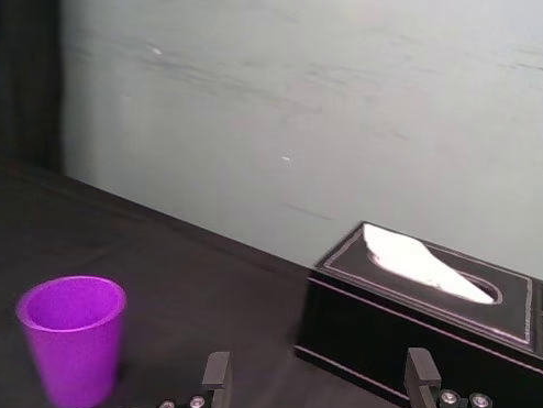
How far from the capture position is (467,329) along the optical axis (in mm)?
299

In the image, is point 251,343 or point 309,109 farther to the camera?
point 309,109

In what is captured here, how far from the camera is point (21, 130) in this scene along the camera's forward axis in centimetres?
91.5

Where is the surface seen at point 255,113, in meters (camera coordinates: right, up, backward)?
(-0.028, 0.164, -0.801)

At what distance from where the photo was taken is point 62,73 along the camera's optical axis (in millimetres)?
890

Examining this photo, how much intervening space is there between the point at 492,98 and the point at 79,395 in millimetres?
606

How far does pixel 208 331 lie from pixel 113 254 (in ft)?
0.565

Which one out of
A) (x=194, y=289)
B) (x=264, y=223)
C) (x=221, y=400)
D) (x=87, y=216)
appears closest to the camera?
(x=221, y=400)

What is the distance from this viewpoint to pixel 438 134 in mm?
649

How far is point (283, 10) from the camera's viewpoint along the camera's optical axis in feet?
2.371

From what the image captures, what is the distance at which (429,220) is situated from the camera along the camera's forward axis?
690 millimetres

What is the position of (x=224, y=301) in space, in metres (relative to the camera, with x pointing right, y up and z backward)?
(-0.048, -0.103, -0.451)

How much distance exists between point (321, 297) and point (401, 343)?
0.073 metres

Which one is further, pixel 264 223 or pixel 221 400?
pixel 264 223

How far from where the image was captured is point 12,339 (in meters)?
0.369

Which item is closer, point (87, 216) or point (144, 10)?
point (87, 216)

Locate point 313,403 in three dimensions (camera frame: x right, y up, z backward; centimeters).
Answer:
(3.4, -16.2, -34.1)

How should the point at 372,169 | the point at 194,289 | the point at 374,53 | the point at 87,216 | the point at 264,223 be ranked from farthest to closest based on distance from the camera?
the point at 264,223
the point at 372,169
the point at 374,53
the point at 87,216
the point at 194,289

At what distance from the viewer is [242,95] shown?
0.805 metres

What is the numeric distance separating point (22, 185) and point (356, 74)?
0.530 meters

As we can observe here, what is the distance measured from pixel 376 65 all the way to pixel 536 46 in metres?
0.216

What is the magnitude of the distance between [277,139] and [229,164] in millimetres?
124

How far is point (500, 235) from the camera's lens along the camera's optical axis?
640 millimetres
